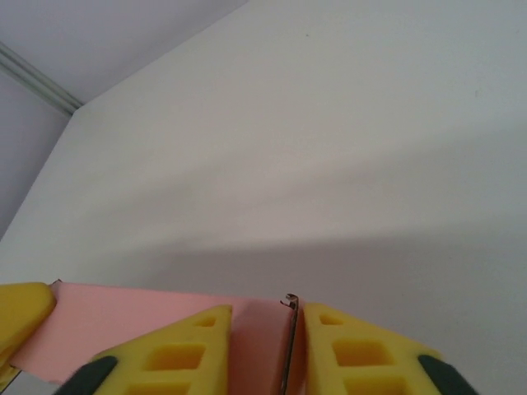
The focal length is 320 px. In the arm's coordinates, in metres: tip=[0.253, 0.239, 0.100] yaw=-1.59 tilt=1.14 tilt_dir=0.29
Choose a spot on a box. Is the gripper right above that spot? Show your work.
Box: at (141, 316)
Going straight down, the gripper lands at: (268, 319)
Error right in the picture ~ -0.055 m
Error up in the picture ~ 0.008 m
Picture right, in the arm's axes = (cos(yaw), sin(yaw)) = (cos(-1.59), sin(-1.59)) = (-0.019, -1.000)
Picture up, in the arm's axes = (-sin(yaw), cos(yaw)) = (1.000, -0.019)
Move = error right * picture right + error up * picture up = -0.055 * (-0.019, -1.000) + 0.008 * (1.000, -0.019) = (0.009, 0.055) m
Target = tip + move = (0.253, 0.239) + (0.009, 0.055) = (0.262, 0.294) m
Distance to move = sqrt(0.009**2 + 0.055**2) = 0.056 m
Lined up (within 0.02 m)? 0.056 >= 0.02, so no
